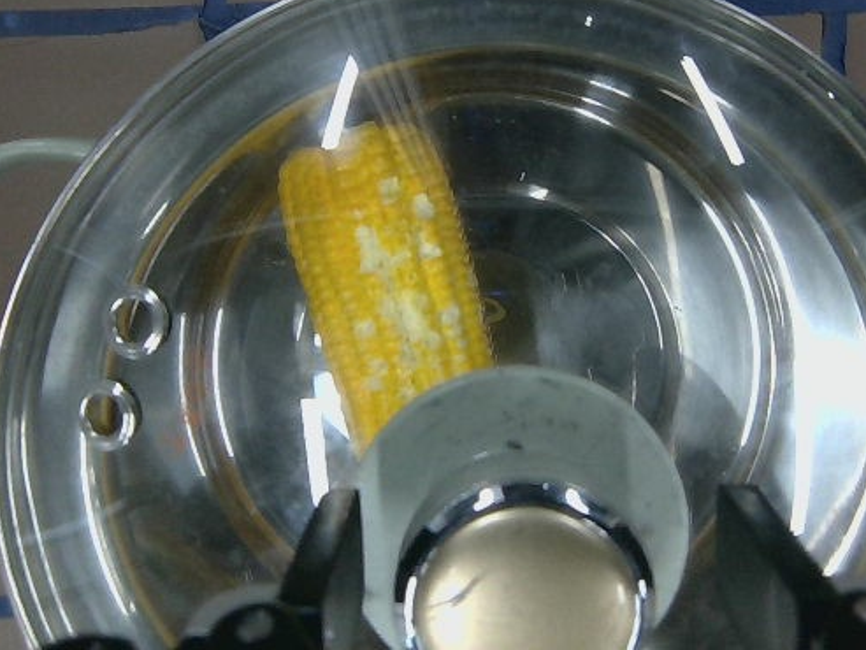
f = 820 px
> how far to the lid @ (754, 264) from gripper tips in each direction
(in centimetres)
6.7 cm right, 4.0 cm up, 7.8 cm forward.
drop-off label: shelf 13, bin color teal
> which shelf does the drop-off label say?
the label says shelf 13.
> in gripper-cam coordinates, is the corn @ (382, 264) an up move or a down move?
Up.
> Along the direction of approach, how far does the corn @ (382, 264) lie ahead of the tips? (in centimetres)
7.5 cm.
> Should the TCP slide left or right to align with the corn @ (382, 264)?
Left.
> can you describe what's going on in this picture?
a shiny metal pot is seen from above with a clear lid over it, and a yellow ear of corn lies inside. a pale round knob with a shiny metal top sits in the middle of the lid, with dark gripper fingers on either side of it. the pot rests on a brownish surface with some blue strips near the edges.
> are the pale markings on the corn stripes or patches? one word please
patches
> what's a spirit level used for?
checking if a surface is level
